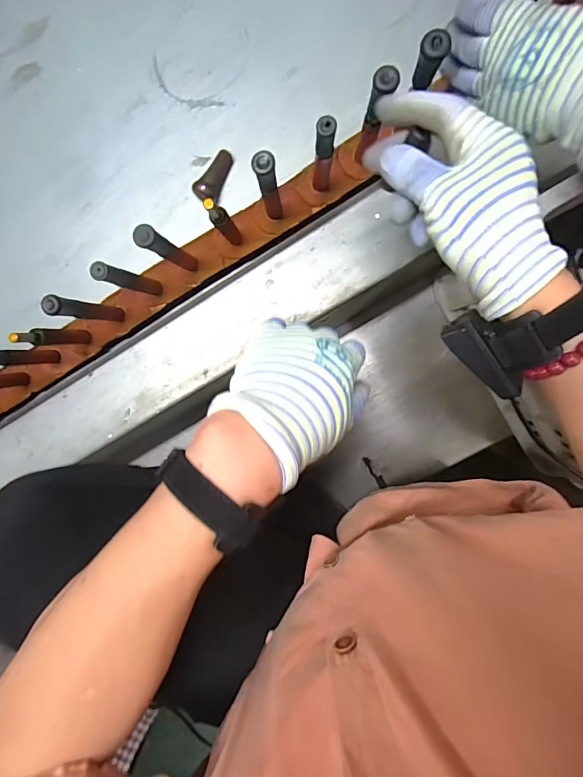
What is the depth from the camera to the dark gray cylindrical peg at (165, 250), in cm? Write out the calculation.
Edge pixels: (134, 228), (194, 271)
True span parallel to the image plane ≈ 7.3 cm
Span in pixels = sqrt((194 - 134)^2 + (271 - 228)^2) = 74 px
Focal length ≈ 440 px
Distance from the camera = focal length * true span / span in pixels = 440 * 7.3 / 74 = 43.4 cm
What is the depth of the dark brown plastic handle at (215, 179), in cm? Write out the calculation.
Edge pixels: (232, 155), (198, 199)
True span parallel to the image plane ≈ 6.3 cm
Span in pixels = sqrt((232 - 198)^2 + (199 - 155)^2) = 56 px
Distance from the camera = focal length * true span / span in pixels = 440 * 6.3 / 56 = 49.5 cm
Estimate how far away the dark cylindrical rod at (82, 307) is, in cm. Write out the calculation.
Edge pixels: (40, 304), (125, 314)
True span parallel to the image plane ≈ 8.6 cm
Span in pixels = sqrt((125 - 40)^2 + (314 - 304)^2) = 86 px
Distance from the camera = focal length * true span / span in pixels = 440 * 8.6 / 86 = 44.0 cm
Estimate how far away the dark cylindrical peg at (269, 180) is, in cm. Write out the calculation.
Edge pixels: (261, 150), (272, 220)
True span parallel to the image plane ≈ 6.7 cm
Span in pixels = sqrt((272 - 261)^2 + (220 - 150)^2) = 71 px
Distance from the camera = focal length * true span / span in pixels = 440 * 6.7 / 71 = 41.5 cm
